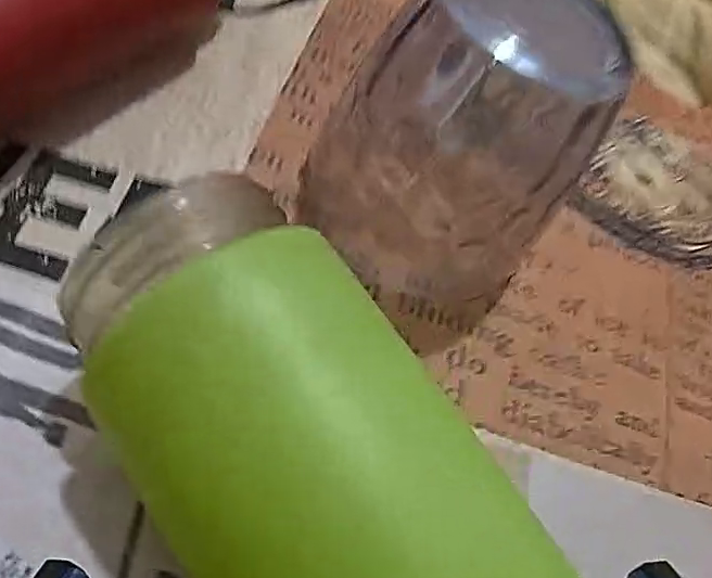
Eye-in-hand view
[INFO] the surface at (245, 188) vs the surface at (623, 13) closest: surface at (245, 188)
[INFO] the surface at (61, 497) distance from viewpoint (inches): 6
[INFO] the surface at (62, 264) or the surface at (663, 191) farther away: surface at (663, 191)
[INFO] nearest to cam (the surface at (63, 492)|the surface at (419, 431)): surface at (419, 431)
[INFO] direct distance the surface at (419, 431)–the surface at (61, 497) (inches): 3
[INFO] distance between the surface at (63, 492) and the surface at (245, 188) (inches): 3
